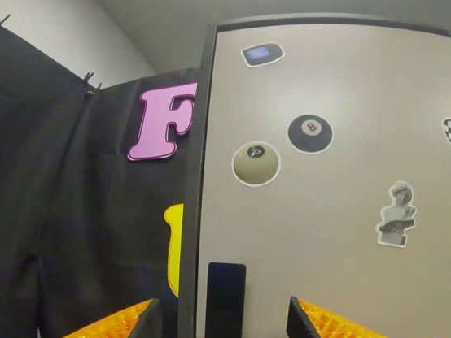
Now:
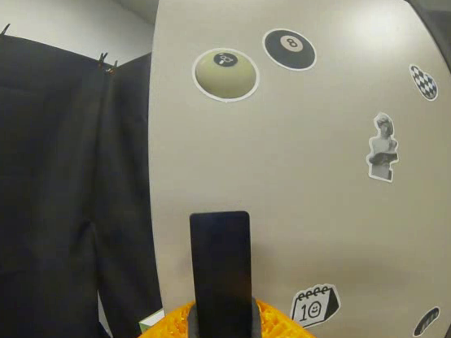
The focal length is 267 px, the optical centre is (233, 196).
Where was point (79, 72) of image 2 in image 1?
[60, 87]
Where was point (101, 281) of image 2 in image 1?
[42, 320]
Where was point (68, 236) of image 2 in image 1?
[13, 265]
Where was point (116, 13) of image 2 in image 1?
[111, 39]
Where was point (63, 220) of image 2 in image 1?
[10, 247]
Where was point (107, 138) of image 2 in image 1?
[71, 166]
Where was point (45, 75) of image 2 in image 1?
[26, 84]
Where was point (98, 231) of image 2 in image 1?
[45, 266]
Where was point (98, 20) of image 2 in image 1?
[92, 42]
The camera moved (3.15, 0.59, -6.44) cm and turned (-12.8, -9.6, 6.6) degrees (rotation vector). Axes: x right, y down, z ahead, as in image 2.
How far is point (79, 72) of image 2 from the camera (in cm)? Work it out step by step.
Match in image 1: (60, 87)
Lens distortion: too large to triangulate
Depth ≈ 89.4 cm
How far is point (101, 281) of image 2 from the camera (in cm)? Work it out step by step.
Match in image 1: (42, 320)
Lens distortion: too large to triangulate
Depth ≈ 88.2 cm
